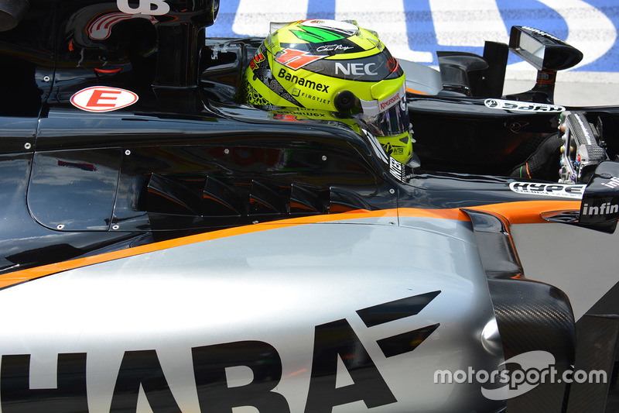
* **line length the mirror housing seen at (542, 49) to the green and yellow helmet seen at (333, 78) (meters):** 0.55
